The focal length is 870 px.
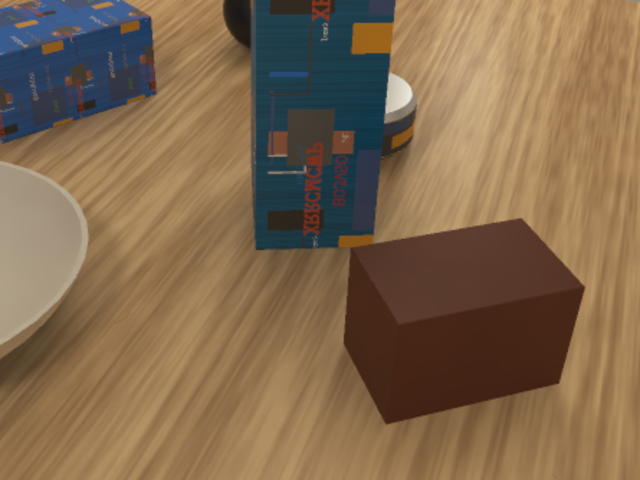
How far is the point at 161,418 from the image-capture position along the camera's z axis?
39.6cm

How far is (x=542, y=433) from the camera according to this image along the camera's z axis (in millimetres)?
399

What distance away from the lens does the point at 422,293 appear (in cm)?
38.0

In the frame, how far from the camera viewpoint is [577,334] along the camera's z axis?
45.4 centimetres

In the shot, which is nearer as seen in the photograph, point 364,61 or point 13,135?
point 364,61

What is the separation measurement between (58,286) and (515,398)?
228 mm

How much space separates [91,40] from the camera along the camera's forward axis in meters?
0.590

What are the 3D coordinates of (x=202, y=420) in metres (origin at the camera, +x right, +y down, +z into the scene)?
(-0.053, 0.081, 0.396)

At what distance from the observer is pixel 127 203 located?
1.747 feet

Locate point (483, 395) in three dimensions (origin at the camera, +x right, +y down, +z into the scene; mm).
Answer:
(76, 72, 410)

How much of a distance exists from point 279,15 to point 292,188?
3.96 inches

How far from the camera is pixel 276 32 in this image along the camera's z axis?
42.2 centimetres

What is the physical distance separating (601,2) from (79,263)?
629mm

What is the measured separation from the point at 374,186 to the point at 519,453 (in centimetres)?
16.4

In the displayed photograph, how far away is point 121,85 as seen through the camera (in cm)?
62.5
